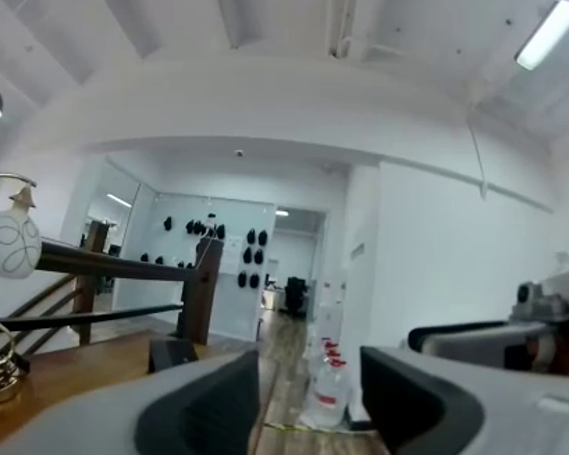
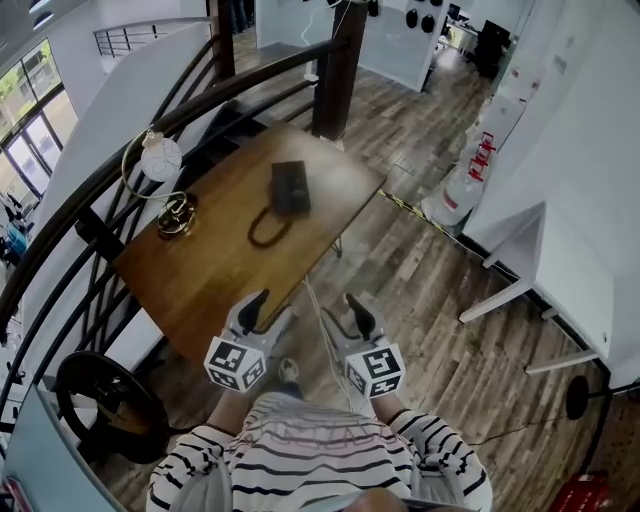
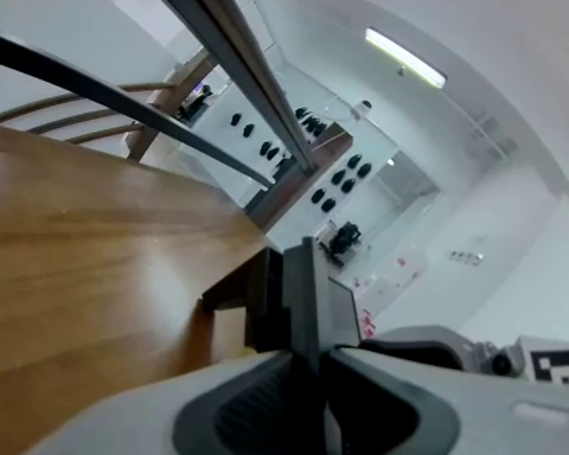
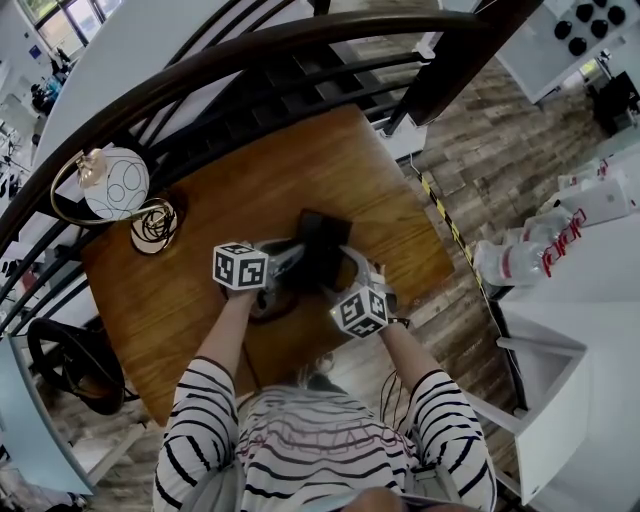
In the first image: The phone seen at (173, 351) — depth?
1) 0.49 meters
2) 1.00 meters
1)
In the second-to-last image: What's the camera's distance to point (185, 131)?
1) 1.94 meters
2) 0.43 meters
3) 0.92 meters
2)
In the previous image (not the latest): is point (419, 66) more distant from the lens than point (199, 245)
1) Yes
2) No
1)
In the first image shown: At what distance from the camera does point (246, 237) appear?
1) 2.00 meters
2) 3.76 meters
2)
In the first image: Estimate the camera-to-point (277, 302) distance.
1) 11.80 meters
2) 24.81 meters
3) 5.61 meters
3)
